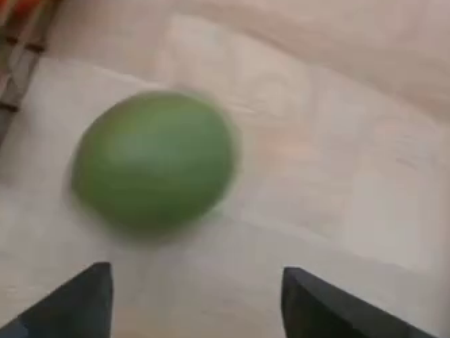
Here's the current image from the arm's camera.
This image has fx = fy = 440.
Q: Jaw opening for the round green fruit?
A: 5.6 cm.
